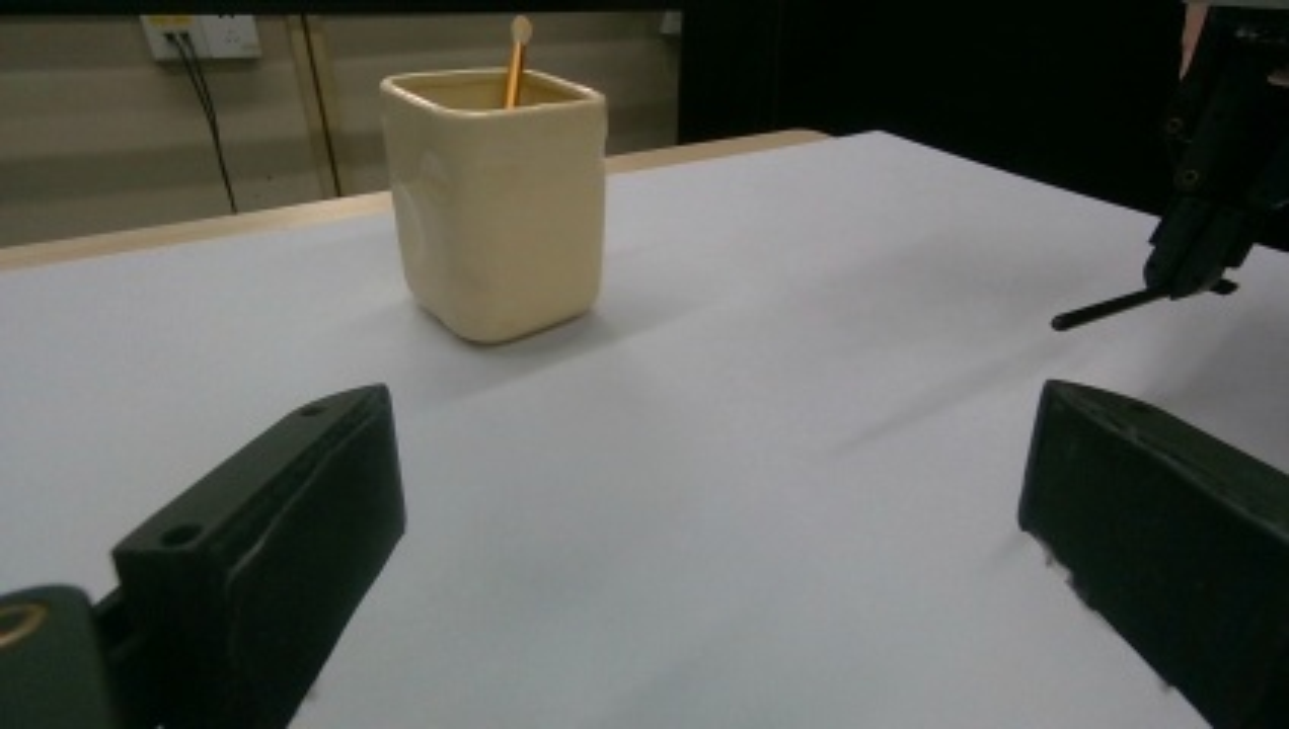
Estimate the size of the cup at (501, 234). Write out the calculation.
Physical span ≈ 13.6 cm
Edges: (491, 71), (508, 338)
Span in pixels = sqrt((508 - 491)^2 + (338 - 71)^2) = 268 px
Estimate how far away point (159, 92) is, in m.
1.151
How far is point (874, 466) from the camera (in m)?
0.265
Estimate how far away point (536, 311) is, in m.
0.318
